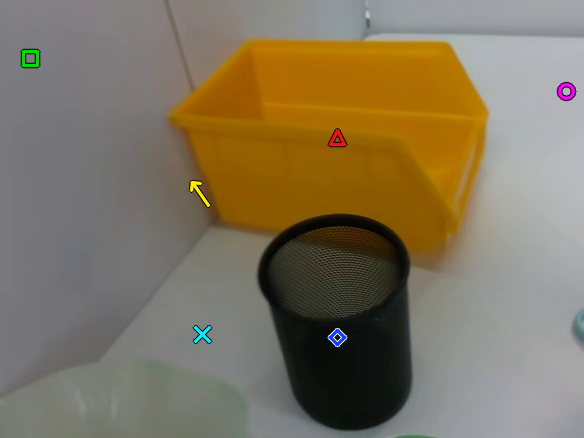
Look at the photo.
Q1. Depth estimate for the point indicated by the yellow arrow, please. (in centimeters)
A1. 47.7

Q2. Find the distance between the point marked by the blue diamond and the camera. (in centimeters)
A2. 28.0

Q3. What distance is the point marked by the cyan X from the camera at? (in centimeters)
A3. 41.5

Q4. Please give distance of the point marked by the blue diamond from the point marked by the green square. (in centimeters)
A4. 23.2

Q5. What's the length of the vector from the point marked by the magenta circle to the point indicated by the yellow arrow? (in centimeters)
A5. 40.2

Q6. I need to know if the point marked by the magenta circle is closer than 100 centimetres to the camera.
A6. Yes.

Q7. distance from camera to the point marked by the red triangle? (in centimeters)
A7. 37.7

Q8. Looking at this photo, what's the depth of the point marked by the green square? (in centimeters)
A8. 32.0

